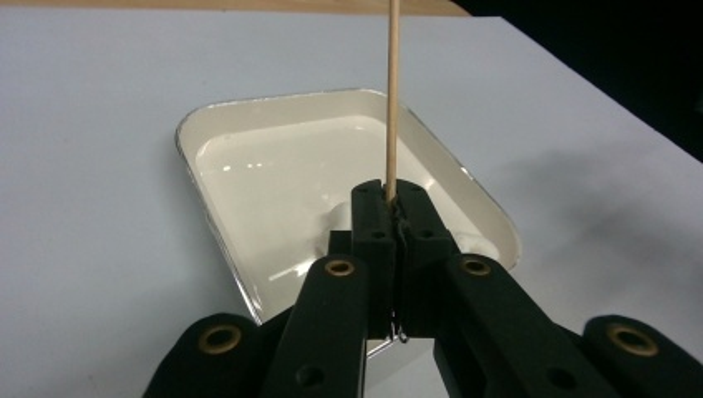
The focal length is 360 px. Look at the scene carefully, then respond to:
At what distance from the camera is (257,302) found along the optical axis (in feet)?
0.496

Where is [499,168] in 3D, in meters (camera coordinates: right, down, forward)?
(0.111, -0.023, 0.268)

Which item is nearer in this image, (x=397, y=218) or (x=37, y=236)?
(x=397, y=218)

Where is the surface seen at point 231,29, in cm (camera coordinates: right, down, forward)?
(-9.6, -13.6, 28.6)

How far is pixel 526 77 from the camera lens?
397 millimetres

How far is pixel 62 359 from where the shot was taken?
121 millimetres

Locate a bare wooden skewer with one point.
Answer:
(393, 92)

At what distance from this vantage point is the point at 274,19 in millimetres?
318

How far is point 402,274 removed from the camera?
0.081 meters

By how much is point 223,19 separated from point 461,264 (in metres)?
0.300

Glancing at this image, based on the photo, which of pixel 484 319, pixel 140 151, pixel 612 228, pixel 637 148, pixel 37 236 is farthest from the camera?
pixel 637 148

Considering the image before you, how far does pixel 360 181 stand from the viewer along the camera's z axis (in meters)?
0.215

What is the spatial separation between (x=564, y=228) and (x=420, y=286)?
0.212 meters

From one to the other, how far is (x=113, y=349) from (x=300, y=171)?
119mm

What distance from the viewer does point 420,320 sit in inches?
3.17

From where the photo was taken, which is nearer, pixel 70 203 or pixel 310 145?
pixel 70 203

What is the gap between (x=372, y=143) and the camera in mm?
241

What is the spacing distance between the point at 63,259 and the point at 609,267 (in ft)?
0.973
